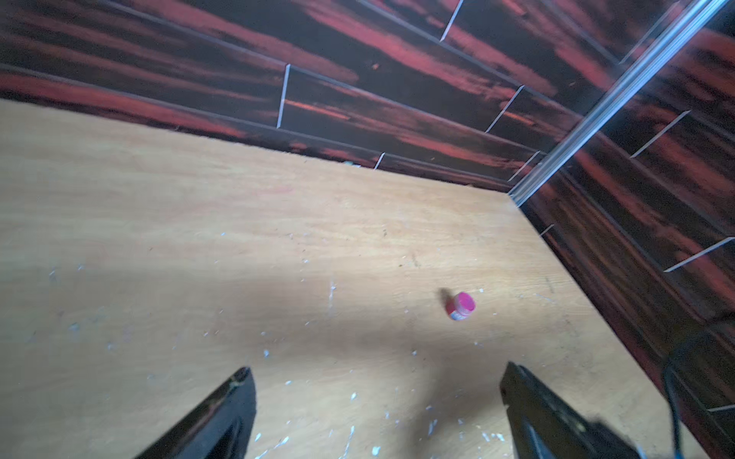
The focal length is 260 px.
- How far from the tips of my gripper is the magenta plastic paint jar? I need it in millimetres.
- Approximately 327 mm.
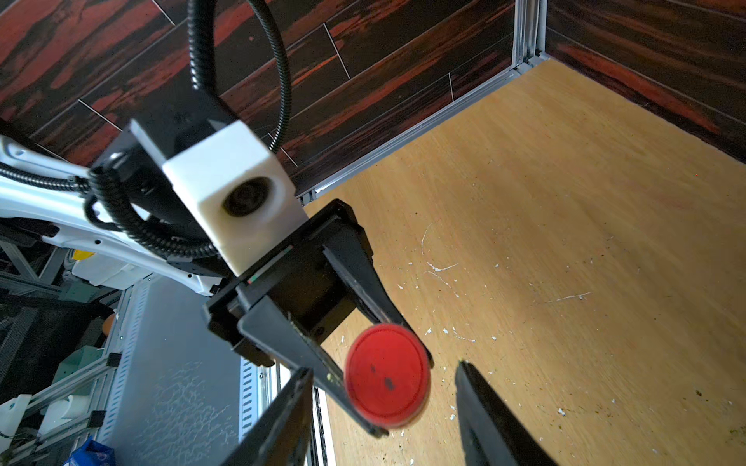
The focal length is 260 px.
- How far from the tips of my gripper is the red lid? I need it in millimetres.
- Approximately 6 mm.
